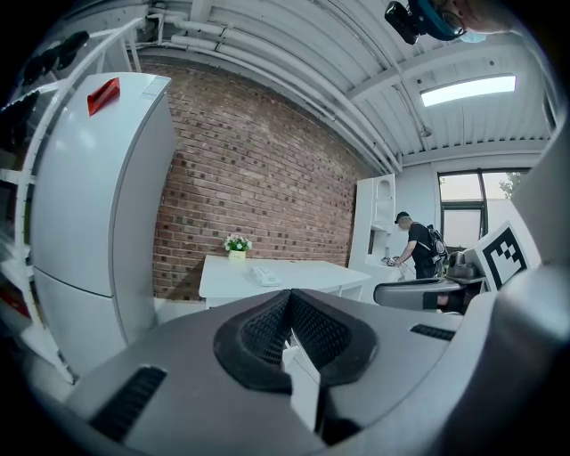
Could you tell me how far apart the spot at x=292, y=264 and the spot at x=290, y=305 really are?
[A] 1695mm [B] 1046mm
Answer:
B
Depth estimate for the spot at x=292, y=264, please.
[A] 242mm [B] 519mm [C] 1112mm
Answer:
C
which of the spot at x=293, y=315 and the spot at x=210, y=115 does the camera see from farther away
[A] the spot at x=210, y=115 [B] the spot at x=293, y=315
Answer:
A
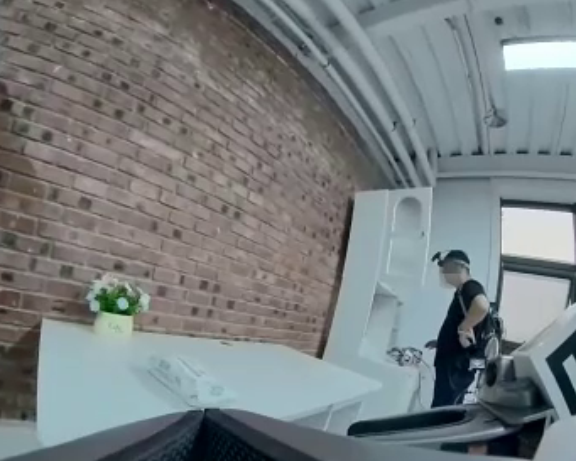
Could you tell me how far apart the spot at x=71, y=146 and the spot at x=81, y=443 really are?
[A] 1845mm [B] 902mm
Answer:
B
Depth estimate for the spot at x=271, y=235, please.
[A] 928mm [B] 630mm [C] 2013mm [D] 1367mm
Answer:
D
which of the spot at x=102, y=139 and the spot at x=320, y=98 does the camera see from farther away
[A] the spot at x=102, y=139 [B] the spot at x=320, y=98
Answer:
B
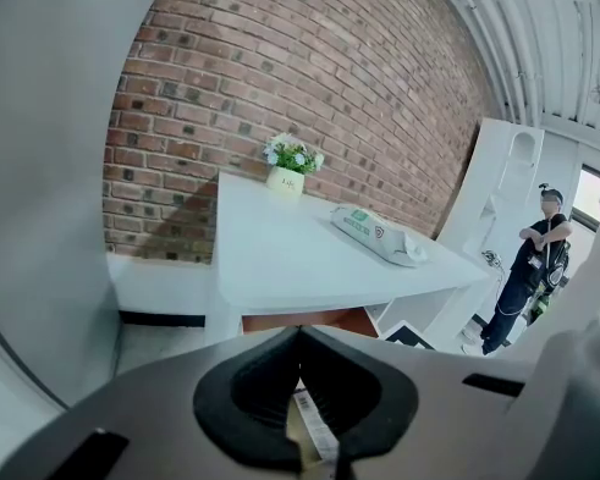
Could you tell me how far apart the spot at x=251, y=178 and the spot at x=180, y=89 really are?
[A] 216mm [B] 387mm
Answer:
B
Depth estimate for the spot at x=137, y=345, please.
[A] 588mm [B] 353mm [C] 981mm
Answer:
A
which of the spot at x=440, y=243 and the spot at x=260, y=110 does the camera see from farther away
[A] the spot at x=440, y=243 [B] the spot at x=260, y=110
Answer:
A
